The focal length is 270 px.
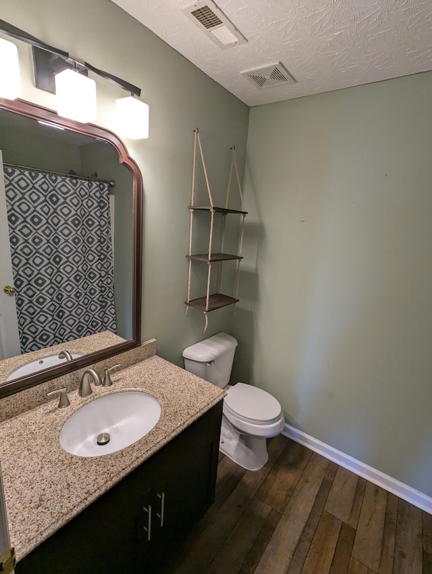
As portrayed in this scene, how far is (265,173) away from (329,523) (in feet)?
7.18

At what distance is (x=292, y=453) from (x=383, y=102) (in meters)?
2.31

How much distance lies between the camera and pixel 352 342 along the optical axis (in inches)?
68.5

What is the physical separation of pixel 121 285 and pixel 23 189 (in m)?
0.57

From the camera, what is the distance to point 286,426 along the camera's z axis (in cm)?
212

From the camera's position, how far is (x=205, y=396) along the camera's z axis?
4.12 ft

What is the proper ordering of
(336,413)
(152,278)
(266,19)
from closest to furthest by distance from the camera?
(266,19)
(152,278)
(336,413)

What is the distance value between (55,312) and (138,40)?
1.25m

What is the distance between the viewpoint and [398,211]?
4.91 ft

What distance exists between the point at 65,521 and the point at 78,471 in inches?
5.7

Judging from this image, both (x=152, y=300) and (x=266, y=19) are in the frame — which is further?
(x=152, y=300)

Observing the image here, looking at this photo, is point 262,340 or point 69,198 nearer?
point 69,198

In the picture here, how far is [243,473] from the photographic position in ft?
5.89

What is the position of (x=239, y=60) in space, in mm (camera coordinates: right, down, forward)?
(117, -1142, 1356)

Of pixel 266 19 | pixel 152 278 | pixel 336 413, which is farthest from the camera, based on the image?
pixel 336 413

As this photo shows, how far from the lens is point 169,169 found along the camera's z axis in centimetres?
146

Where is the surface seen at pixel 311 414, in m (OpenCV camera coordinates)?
(0.71, 0.94, 2.00)

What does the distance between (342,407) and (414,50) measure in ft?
6.54

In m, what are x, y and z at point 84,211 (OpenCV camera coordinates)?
(-0.57, -0.33, 1.17)

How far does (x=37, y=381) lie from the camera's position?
109 cm

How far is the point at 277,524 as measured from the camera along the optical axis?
1490 mm

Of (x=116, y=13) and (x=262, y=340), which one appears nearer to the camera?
(x=116, y=13)

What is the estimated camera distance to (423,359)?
60.4 inches
